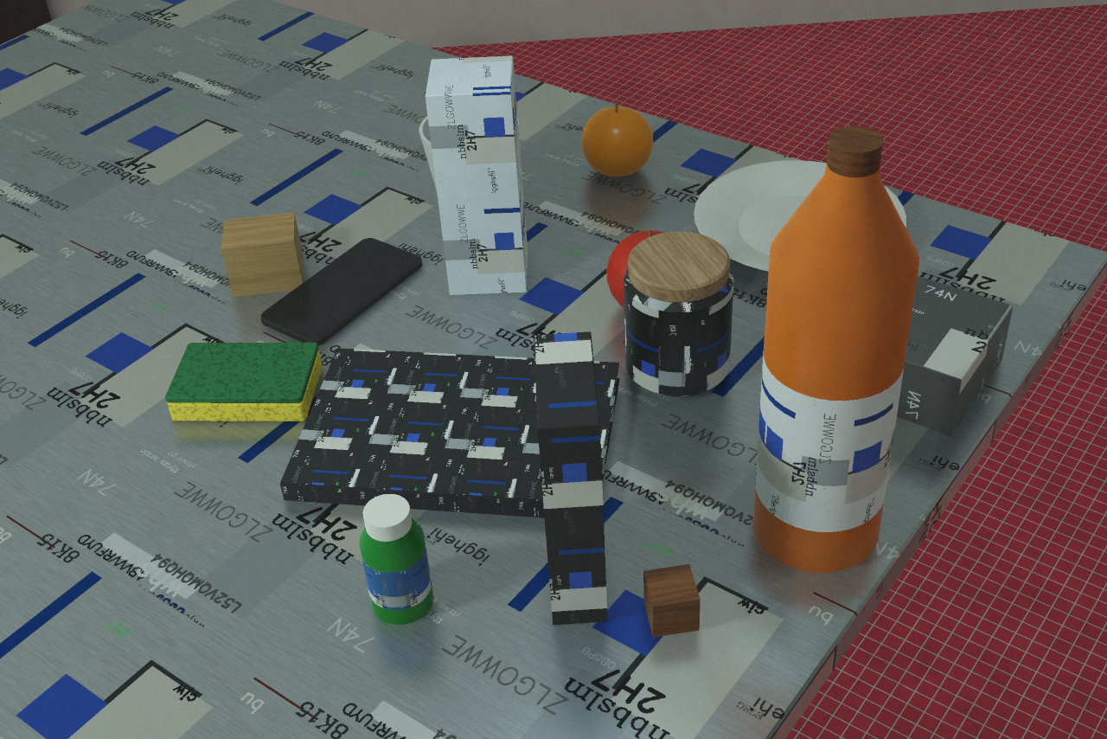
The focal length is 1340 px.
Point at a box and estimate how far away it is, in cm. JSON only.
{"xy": [478, 173], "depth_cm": 110.9}
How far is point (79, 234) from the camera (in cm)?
129.7
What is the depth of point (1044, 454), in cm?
226.6
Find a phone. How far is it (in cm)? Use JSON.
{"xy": [341, 291], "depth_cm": 118.8}
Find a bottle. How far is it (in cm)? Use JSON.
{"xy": [395, 561], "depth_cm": 86.3}
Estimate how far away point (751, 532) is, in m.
0.950
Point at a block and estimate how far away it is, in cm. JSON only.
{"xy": [262, 254], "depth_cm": 118.0}
